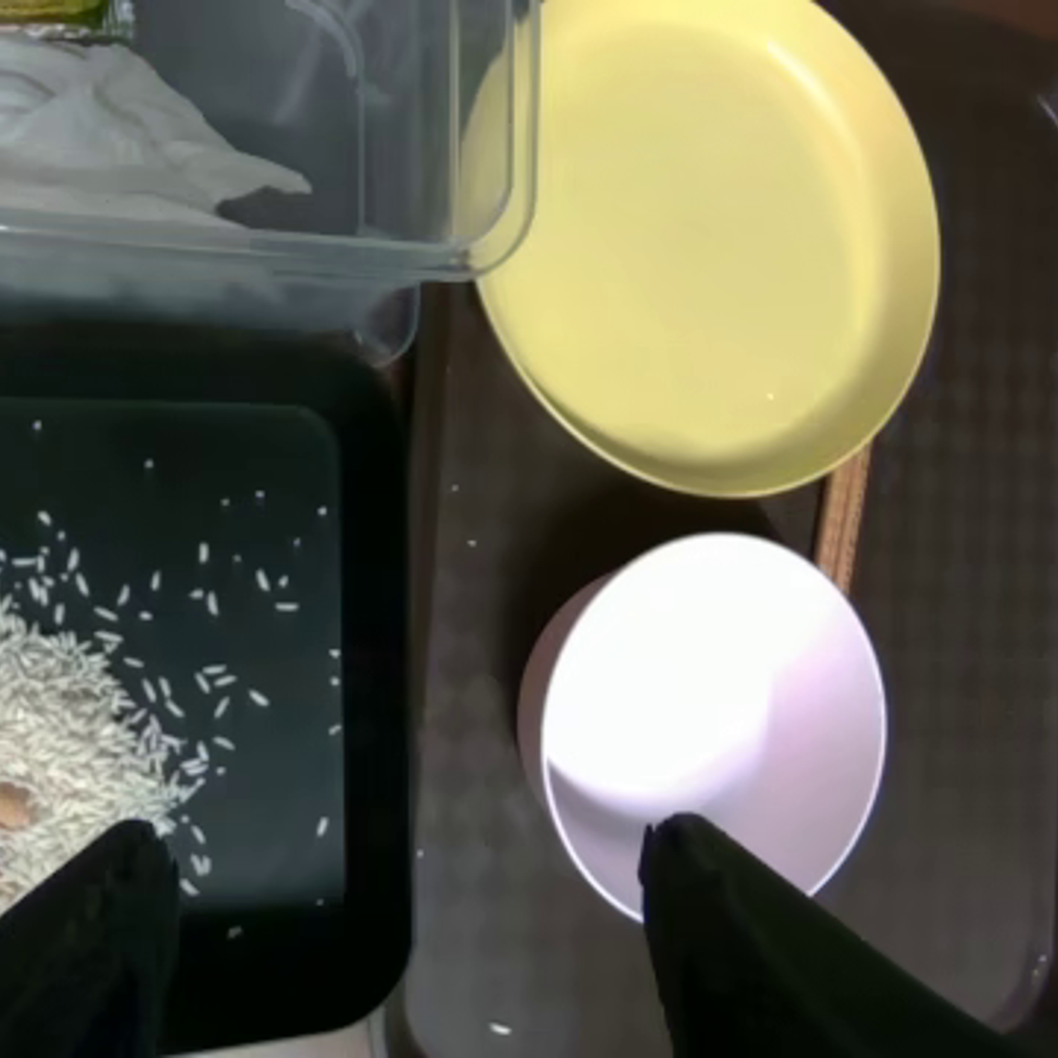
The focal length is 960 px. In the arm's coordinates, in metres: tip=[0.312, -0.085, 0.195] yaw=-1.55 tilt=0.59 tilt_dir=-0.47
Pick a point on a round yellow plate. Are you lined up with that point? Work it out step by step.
Round yellow plate: pixel (715, 292)
Spot straight below the gripper: (189, 677)
Gap right in the image: about 0.181 m
Gap up in the image: about 0.135 m
Image right, in the arm's axes = (cos(yaw), sin(yaw)) = (cos(-1.55), sin(-1.55)) = (0.021, -1.000)
Image up, in the arm's axes = (-sin(yaw), cos(yaw)) = (1.000, 0.021)
Move = gap right * image right + gap up * image up = 0.181 * (0.021, -1.000) + 0.135 * (1.000, 0.021) = (0.139, -0.178) m
Target = tip + move = (0.312, -0.085) + (0.139, -0.178) = (0.451, -0.263) m
Length of the move = sqrt(0.139^2 + (-0.178)^2) = 0.226 m
Lined up (within 0.02 m)? 0.226 >= 0.02, so no
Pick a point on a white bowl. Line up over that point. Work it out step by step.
White bowl: pixel (700, 680)
Spot straight below the gripper: (189, 677)
Gap right in the image: about 0.174 m
Gap up in the image: about -0.004 m
Image right, in the arm's axes = (cos(yaw), sin(yaw)) = (cos(-1.55), sin(-1.55)) = (0.021, -1.000)
Image up, in the arm's axes = (-sin(yaw), cos(yaw)) = (1.000, 0.021)
Move = gap right * image right + gap up * image up = 0.174 * (0.021, -1.000) + (-0.004) * (1.000, 0.021) = (0.000, -0.174) m
Target = tip + move = (0.312, -0.085) + (0.000, -0.174) = (0.312, -0.259) m
Length of the move = sqrt(0.000^2 + (-0.174)^2) = 0.174 m
Lined up already (within 0.02 m)? 0.174 >= 0.02, so no
